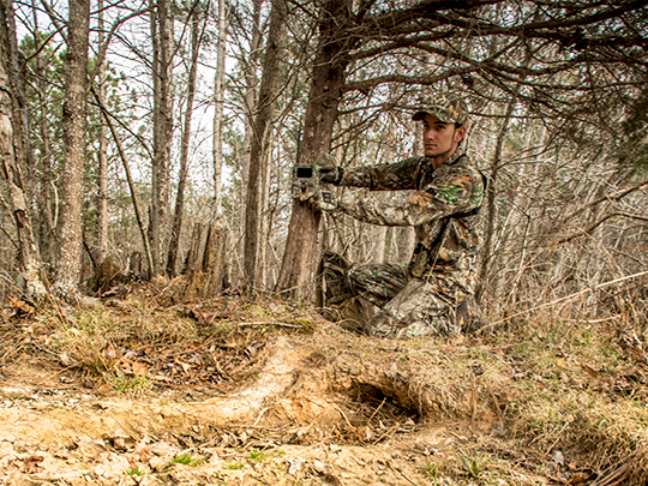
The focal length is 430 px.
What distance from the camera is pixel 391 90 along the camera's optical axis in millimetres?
5756

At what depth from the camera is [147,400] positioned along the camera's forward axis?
2.65 m

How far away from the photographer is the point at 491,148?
12359mm

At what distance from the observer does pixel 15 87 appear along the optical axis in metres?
4.07

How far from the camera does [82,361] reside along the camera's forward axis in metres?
2.85

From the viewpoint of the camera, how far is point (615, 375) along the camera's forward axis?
3.21 metres

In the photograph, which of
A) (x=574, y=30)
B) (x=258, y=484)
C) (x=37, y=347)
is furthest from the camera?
(x=574, y=30)

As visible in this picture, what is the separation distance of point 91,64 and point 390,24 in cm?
1163

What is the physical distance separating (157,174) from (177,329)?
2.69 meters

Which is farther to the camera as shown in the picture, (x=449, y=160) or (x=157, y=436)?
(x=449, y=160)

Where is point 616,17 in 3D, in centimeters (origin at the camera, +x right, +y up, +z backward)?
(232, 180, -356)

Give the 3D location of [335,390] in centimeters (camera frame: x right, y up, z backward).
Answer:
(8, -112, -327)

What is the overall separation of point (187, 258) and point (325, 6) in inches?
111

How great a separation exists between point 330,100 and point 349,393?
2938 millimetres

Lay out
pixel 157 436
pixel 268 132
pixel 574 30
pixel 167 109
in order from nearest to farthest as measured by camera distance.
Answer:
1. pixel 157 436
2. pixel 574 30
3. pixel 268 132
4. pixel 167 109

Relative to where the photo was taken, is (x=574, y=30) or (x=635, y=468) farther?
(x=574, y=30)

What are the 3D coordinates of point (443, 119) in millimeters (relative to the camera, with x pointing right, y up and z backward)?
(1164, 1212, -4281)

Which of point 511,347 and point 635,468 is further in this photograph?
point 511,347

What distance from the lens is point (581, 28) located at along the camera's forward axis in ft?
12.3

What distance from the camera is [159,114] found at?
19.1 feet

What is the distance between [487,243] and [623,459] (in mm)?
4260

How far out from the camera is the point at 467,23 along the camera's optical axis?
12.8ft

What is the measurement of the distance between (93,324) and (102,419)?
1.14m
